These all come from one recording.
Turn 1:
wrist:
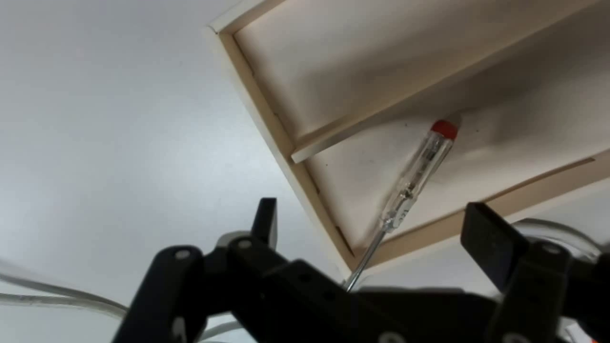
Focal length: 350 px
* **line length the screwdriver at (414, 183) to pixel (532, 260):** 11 centimeters.
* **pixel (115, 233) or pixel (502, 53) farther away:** Pixel (115, 233).
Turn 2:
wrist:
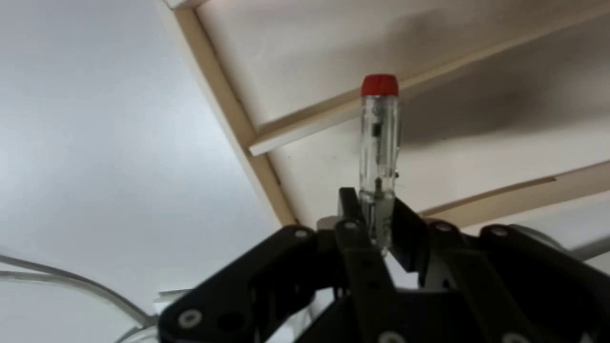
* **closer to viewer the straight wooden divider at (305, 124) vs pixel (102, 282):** The straight wooden divider at (305, 124).
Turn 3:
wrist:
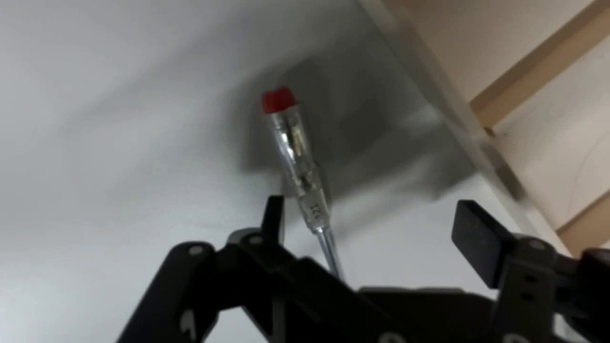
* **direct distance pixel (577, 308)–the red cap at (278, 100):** 13 centimeters.
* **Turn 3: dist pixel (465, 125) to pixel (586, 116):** 7 centimeters.
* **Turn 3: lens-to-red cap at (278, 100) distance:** 16 centimeters.
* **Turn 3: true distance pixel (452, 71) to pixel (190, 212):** 15 centimeters.
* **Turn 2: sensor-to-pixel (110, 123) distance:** 23 centimeters.
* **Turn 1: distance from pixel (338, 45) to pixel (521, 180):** 14 centimeters.
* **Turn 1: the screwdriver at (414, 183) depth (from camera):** 22 centimeters.
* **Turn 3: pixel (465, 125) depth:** 16 centimeters.
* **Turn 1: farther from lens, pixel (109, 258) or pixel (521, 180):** Pixel (109, 258).
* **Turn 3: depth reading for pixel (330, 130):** 17 centimeters.
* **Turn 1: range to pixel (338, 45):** 21 centimeters.
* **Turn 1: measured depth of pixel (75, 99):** 23 centimeters.
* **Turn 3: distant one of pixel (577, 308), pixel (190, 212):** Pixel (190, 212).
